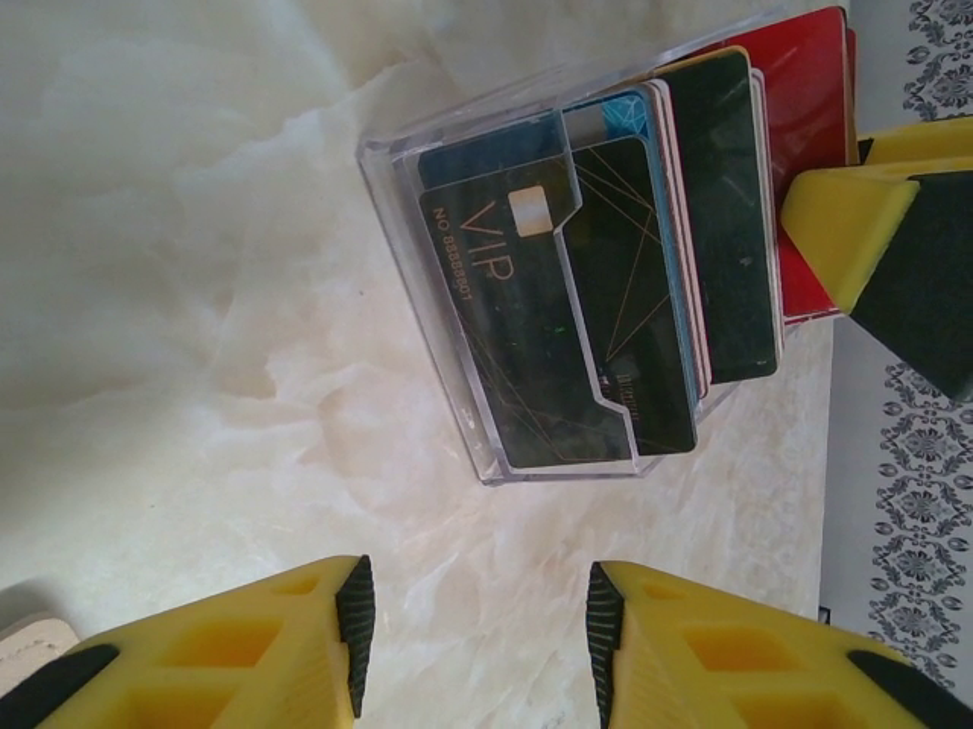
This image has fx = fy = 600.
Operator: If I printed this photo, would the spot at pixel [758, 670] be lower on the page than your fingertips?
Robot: Yes.
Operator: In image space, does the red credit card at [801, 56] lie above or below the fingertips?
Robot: Above.
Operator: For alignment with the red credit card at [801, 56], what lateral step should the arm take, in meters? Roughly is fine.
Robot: 0.09m to the right.
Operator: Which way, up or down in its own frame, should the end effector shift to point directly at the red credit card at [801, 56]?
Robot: Up.
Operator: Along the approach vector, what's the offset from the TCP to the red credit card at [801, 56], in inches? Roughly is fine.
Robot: Roughly 4in.
